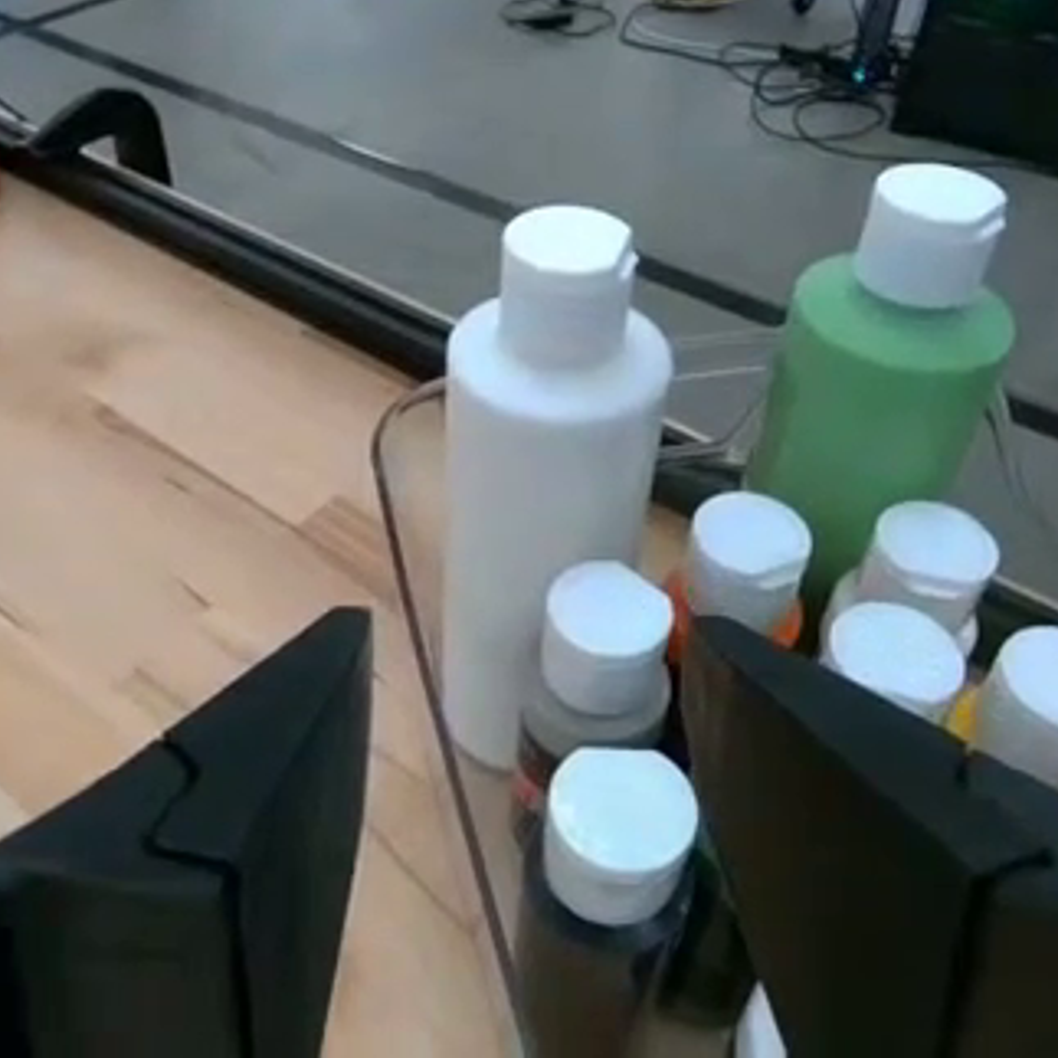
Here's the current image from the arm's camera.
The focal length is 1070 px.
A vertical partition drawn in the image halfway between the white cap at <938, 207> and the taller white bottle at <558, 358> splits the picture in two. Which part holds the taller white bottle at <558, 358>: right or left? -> left
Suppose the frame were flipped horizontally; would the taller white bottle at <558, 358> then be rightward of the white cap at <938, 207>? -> yes
